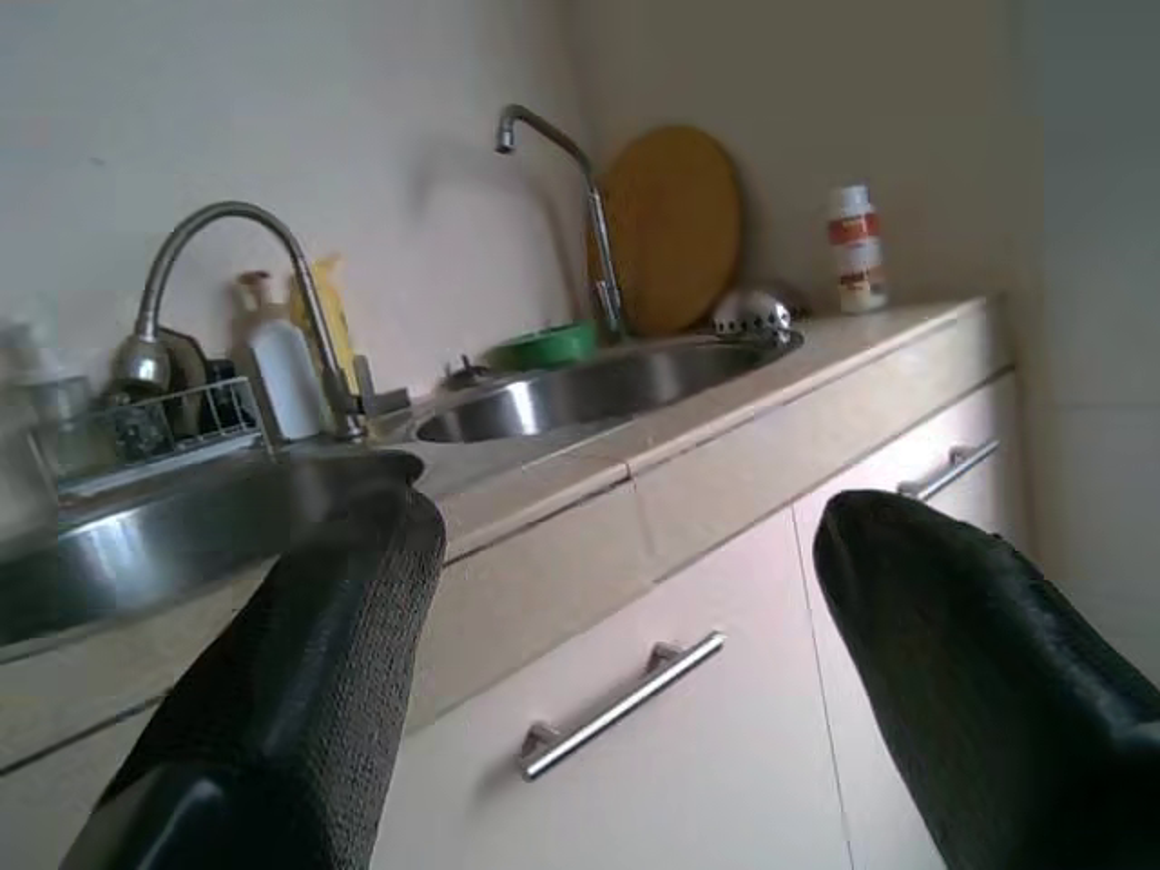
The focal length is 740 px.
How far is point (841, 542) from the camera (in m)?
0.095
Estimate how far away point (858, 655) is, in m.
0.094
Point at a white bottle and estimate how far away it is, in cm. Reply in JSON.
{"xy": [280, 352], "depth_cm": 79.5}
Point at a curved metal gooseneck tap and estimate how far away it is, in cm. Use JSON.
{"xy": [142, 363], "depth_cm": 55.6}
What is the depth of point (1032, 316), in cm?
75.7
